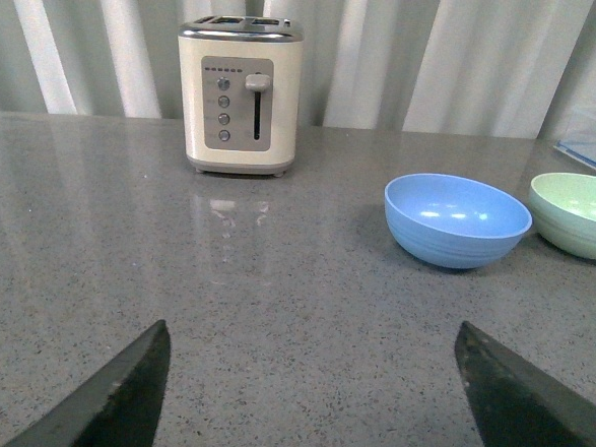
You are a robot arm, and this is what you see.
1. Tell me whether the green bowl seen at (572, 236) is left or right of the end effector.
My answer: right.
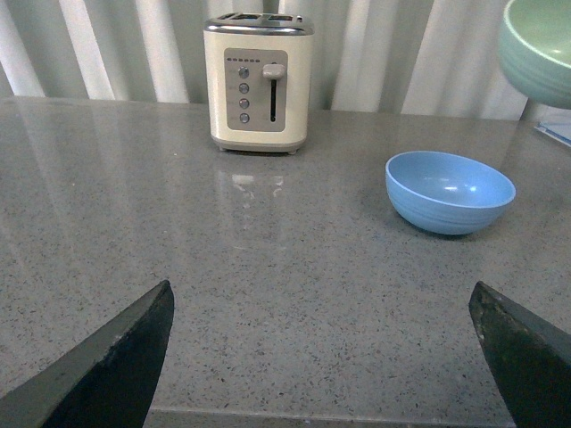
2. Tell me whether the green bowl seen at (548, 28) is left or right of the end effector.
My answer: right.
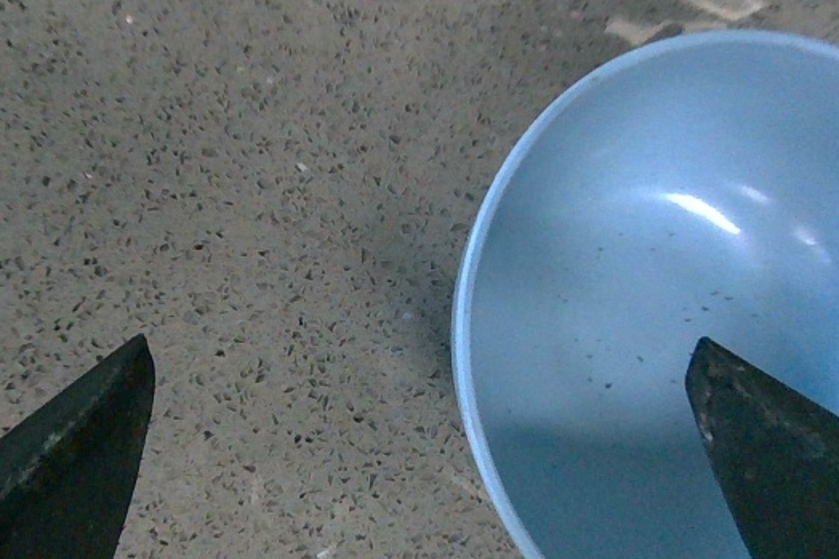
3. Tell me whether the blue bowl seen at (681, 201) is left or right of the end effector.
My answer: right.
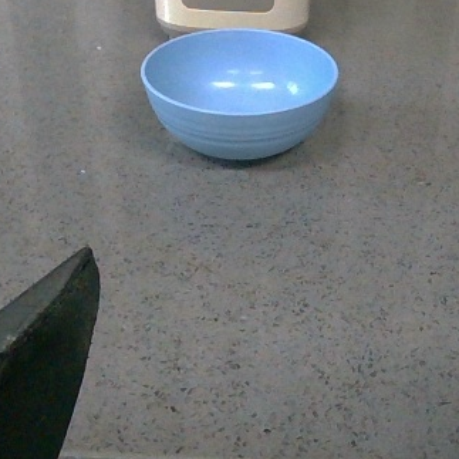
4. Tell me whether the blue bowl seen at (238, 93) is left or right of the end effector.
My answer: left.
